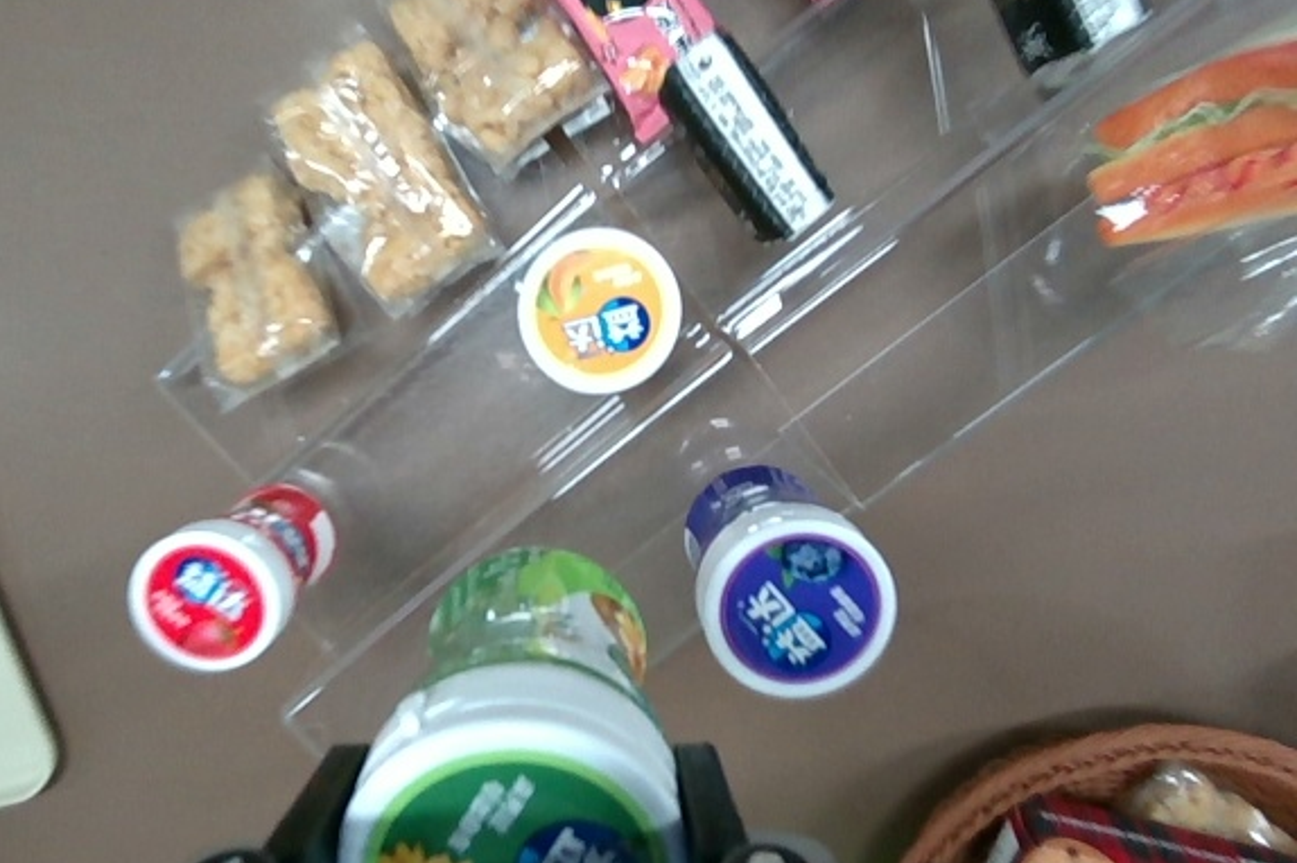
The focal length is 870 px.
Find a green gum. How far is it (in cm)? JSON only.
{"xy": [511, 837], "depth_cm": 12.9}
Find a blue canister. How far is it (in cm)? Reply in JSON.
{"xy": [794, 590], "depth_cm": 24.5}
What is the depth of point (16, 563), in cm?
49.9
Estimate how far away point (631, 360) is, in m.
0.30
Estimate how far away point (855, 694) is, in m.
0.50
